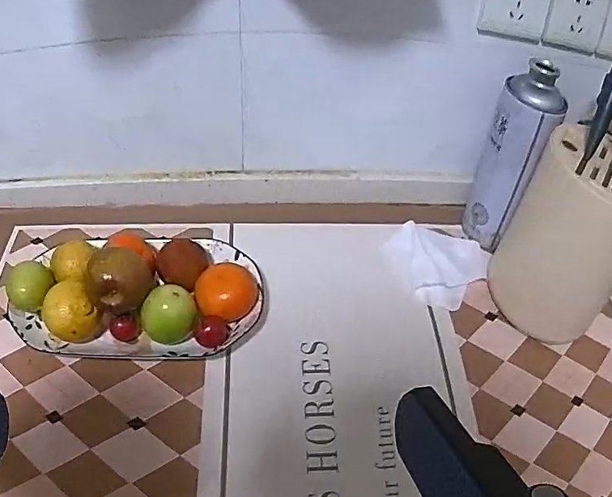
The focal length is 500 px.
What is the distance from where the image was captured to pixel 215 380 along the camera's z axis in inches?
18.29

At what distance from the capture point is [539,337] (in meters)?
0.52

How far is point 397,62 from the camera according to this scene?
1.729 ft

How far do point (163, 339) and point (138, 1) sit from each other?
33.8 cm

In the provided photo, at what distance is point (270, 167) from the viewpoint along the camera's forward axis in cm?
61.6

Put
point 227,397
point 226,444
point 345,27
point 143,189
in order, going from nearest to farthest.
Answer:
point 226,444, point 227,397, point 345,27, point 143,189

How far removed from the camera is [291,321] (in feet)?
1.71

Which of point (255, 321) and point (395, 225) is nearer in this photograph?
point (255, 321)

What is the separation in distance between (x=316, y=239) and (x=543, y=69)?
1.105 ft

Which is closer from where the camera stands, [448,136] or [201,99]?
[201,99]

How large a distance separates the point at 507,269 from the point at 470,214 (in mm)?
112

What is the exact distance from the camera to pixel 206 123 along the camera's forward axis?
0.56 metres

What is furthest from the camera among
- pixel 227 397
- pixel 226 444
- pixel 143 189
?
pixel 143 189

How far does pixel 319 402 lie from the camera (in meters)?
0.46

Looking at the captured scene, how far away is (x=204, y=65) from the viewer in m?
0.50

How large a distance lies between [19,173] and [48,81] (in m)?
0.15

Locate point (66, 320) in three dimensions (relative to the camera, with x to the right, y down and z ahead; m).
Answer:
(-0.222, 0.069, 0.426)

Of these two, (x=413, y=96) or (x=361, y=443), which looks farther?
(x=413, y=96)

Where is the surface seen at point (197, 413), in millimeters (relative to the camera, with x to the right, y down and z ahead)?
(-97, 153, 438)

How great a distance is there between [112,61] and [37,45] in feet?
0.28

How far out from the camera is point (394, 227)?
0.64m

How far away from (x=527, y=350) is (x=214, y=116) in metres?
0.45

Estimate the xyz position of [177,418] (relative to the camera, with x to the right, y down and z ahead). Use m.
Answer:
(-0.114, 0.158, 0.431)
